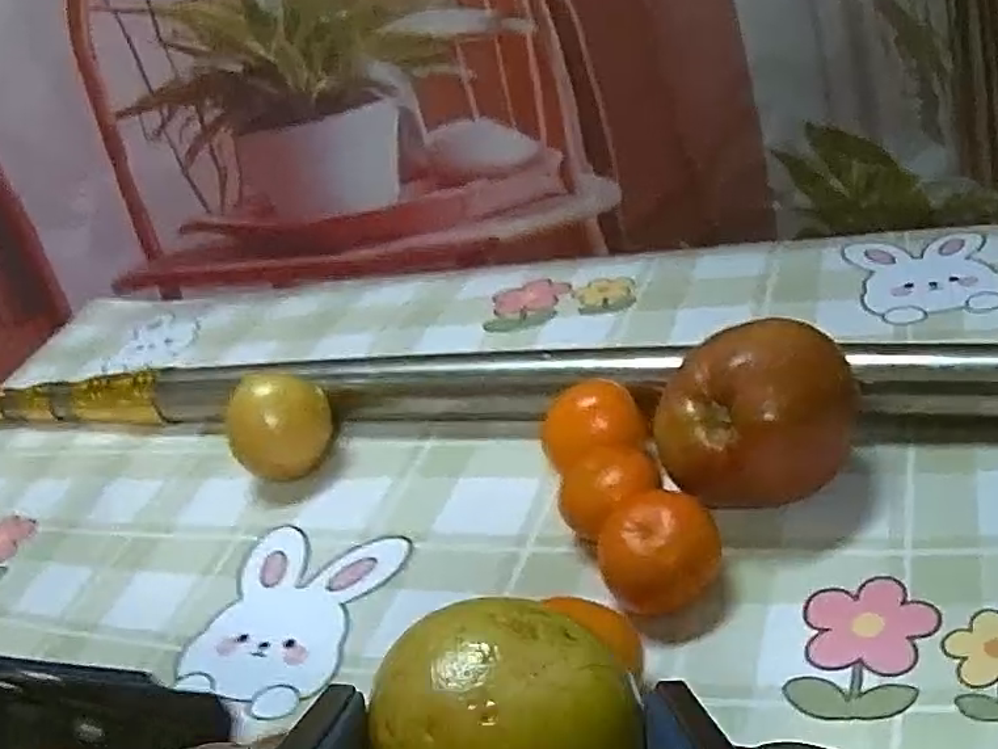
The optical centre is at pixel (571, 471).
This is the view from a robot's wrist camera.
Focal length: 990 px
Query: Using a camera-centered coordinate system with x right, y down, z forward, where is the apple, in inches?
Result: (3.0, -0.9, 11.6)
